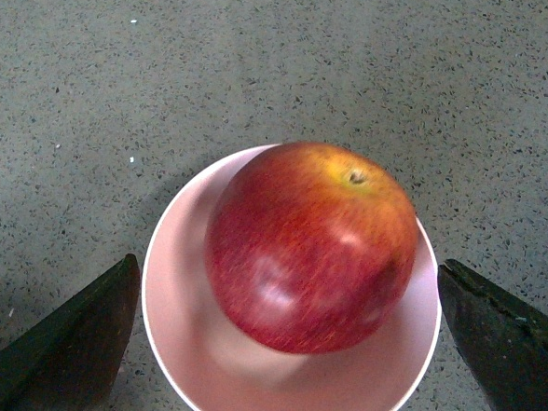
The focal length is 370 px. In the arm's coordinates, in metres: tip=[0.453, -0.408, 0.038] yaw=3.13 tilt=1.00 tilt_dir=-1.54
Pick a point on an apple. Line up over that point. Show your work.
Apple: at (313, 246)
Where the gripper would land: (282, 281)
Offset right in the image ≈ 0.009 m
Offset up in the image ≈ 0.010 m
Image right, in the arm's axes = (cos(yaw), sin(yaw)) = (cos(3.13), sin(3.13)) = (-1.000, 0.012)
Image up, in the arm's axes = (-sin(yaw), cos(yaw)) = (-0.012, -1.000)
Move = offset right × image right + offset up × image up = 0.009 × (-1.000, 0.012) + 0.010 × (-0.012, -1.000) = (-0.009, -0.010) m
New position = tip + move = (0.453, -0.408) + (-0.009, -0.010) = (0.444, -0.418) m
Distance to move = √((-0.009)² + (-0.010)²) = 0.013 m
Lined up before the move (within 0.02 m)? 0.013 < 0.02, so yes
